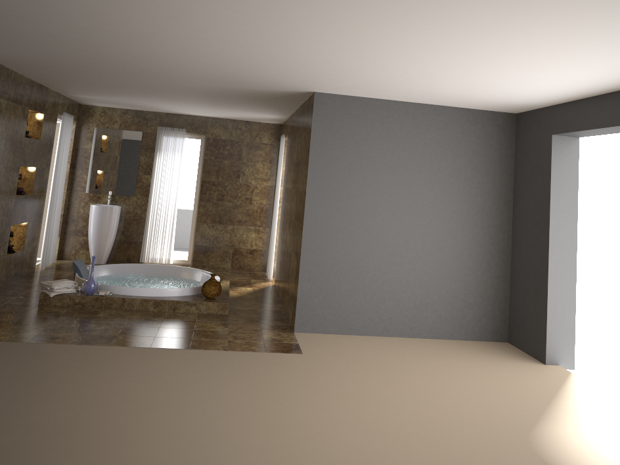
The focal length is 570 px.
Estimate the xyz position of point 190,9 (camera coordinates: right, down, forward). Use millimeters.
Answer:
(-728, -1334, 3261)

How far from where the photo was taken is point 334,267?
6.16m

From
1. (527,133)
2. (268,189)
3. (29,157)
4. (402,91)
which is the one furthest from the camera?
(268,189)

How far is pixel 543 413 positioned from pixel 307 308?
8.04 feet

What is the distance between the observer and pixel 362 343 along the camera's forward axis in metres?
5.96

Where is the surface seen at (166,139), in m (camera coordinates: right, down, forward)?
(-2.41, -1.54, 9.47)

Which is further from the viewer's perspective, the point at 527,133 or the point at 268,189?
the point at 268,189

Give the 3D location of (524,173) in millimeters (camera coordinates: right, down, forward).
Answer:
(2324, -634, 6125)

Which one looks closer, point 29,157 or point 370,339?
point 370,339

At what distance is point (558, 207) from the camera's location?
5.65 m

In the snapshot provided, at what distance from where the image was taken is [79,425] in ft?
12.0

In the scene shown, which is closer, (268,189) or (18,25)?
(18,25)

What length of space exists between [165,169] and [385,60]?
6.10 m

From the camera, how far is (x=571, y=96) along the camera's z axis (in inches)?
197

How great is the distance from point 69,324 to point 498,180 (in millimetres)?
4649

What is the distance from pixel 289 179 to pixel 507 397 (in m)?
3.98

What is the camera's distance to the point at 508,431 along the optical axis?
4.13m

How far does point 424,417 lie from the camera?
4240 mm

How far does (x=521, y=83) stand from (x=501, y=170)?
1814 mm

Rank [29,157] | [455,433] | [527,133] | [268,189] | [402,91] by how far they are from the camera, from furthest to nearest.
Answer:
[268,189]
[29,157]
[527,133]
[402,91]
[455,433]

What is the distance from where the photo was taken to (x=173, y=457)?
339cm

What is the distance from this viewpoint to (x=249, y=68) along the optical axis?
196 inches

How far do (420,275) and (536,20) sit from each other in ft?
12.3
